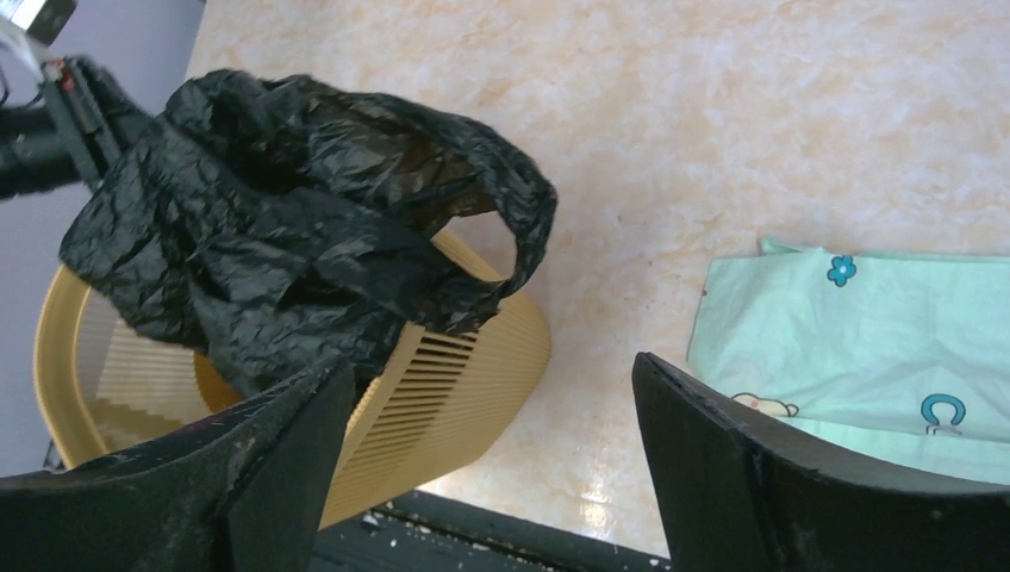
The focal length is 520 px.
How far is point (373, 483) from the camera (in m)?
0.303
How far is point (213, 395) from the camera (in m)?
0.409
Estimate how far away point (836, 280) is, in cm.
41.2
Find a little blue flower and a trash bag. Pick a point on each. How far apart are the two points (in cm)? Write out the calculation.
Little blue flower: pixel (843, 267), depth ~ 41.0 cm
Trash bag: pixel (299, 249), depth ~ 20.6 cm
Offset in the image plane ~ 35.4 cm
Depth offset = 41.0 - 20.6 = 20.4 cm
Distance = sqrt(offset in the image plane**2 + depth offset**2) = sqrt(35.4**2 + 20.4**2) = 40.9 cm
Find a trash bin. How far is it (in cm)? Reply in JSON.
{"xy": [124, 386], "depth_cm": 36.0}
